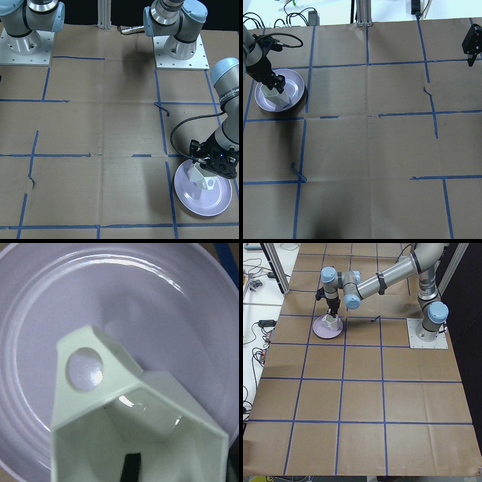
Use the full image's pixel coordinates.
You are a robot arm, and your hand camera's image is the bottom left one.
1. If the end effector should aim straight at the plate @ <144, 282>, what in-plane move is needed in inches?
left: 1.0 and up: 3.8
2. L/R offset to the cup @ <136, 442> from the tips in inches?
left: 1.1
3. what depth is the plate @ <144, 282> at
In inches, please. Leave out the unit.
9.4
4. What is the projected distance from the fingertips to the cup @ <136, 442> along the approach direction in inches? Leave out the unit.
2.5
